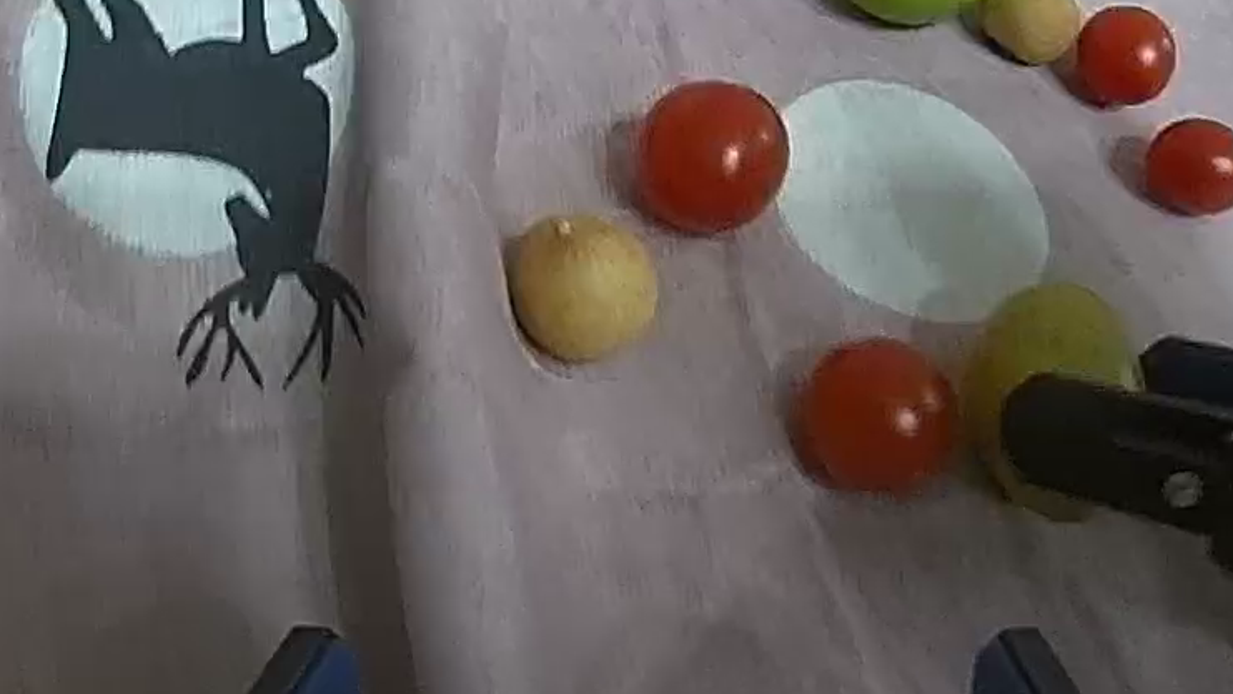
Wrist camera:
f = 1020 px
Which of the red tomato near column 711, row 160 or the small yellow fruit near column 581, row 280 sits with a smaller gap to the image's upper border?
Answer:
the red tomato
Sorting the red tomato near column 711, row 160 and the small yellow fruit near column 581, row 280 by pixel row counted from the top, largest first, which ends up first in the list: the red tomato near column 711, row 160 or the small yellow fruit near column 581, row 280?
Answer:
the small yellow fruit
